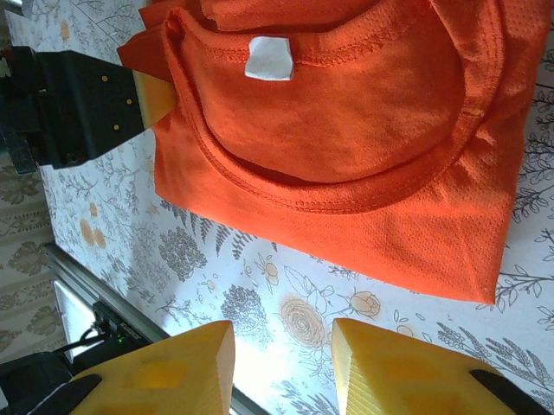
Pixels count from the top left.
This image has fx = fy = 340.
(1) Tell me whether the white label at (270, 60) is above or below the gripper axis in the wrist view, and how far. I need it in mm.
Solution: up 68 millimetres
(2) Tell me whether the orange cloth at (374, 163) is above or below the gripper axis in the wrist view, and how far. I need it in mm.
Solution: up 30 millimetres
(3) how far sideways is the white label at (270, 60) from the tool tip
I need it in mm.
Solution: left 4 millimetres
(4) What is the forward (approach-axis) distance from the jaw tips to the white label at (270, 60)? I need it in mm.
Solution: around 87 millimetres
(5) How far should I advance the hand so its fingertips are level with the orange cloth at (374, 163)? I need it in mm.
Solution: around 60 millimetres
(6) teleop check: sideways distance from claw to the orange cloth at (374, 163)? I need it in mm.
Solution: right 37 millimetres
